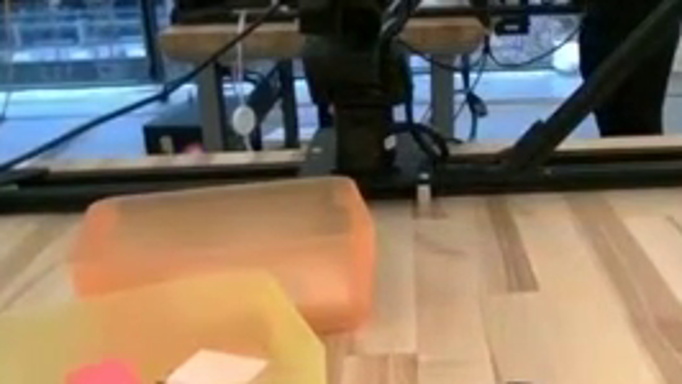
1. I want to know how far the point at 673,160 is from the point at 75,113. [cm] A rough figure will do.
417 centimetres
2. Determine the distance from the point at 221,290 to the point at 152,221. [cm] A rough figure will do.
16 centimetres
3. Distance of the point at 355,372 from the lens, in cm? A rough figure will do.
49 centimetres
4. Does the point at 75,113 fall at a range of less than 1000 centimetres from the camera? (yes/no)
yes
5. How far away from the viewer does the point at 152,221 sit, in cm? A rough figure will do.
62 centimetres
